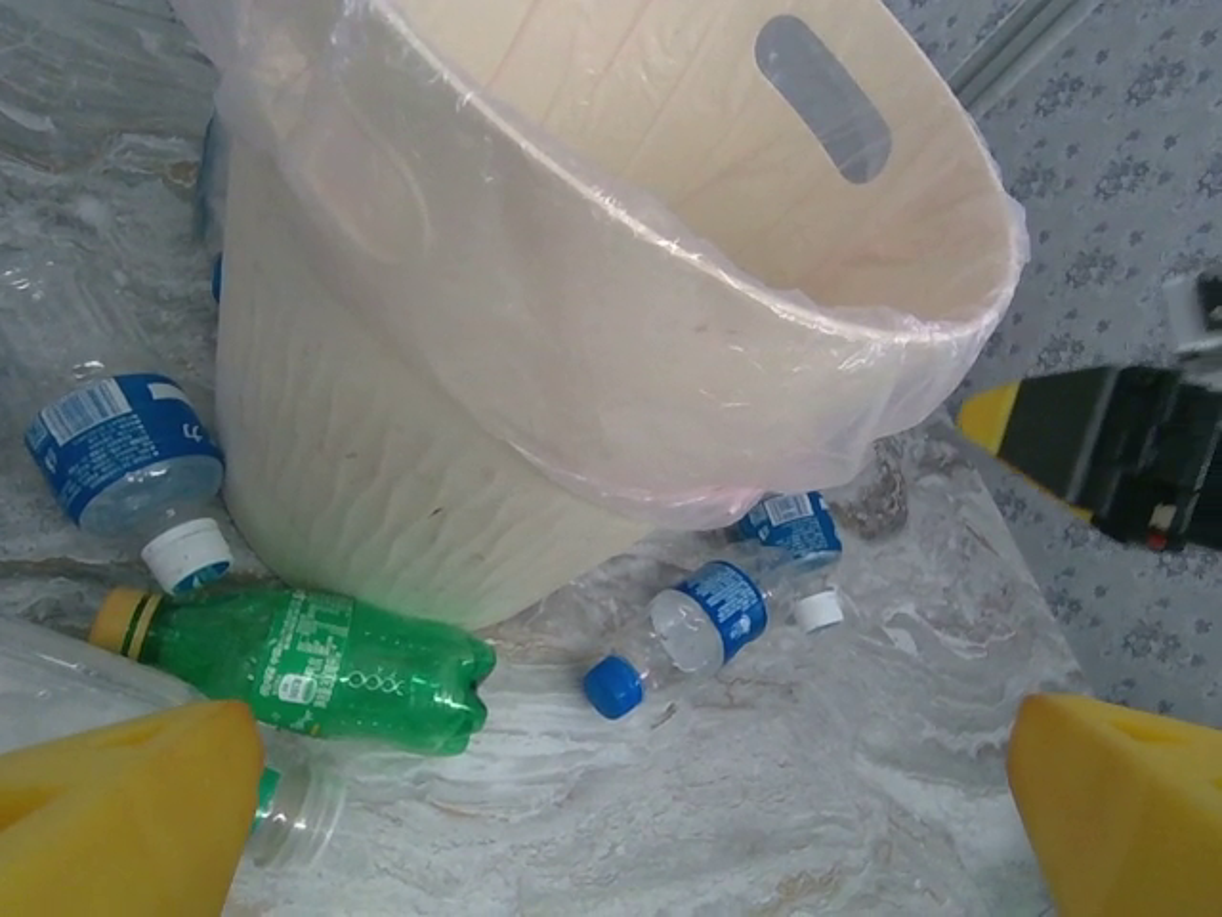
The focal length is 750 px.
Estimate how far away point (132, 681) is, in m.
0.27
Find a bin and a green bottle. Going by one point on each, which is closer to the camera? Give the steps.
Bin: pixel (587, 276), depth ≈ 15.6 cm
Green bottle: pixel (329, 667), depth ≈ 30.6 cm
Compare the depths: 15.6 < 30.6
Answer: bin
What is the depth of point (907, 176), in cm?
31.2
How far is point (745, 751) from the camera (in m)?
0.46
